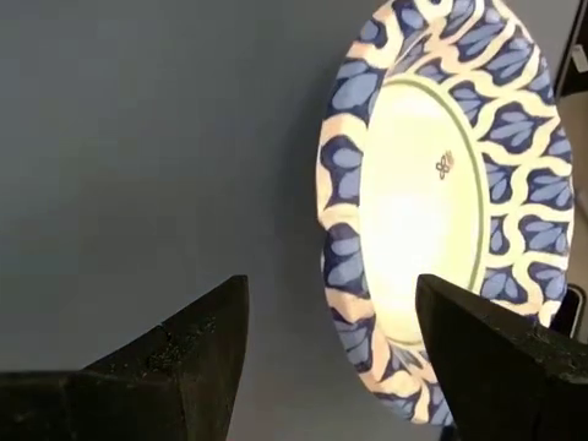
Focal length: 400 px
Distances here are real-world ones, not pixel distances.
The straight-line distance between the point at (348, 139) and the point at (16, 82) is 9.3cm.
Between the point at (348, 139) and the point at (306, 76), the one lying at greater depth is the point at (306, 76).
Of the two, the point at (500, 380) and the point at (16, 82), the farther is the point at (16, 82).
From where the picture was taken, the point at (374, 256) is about 19.7cm away.
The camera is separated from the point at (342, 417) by 20.0cm.
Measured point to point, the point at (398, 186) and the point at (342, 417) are 12.1cm apart.
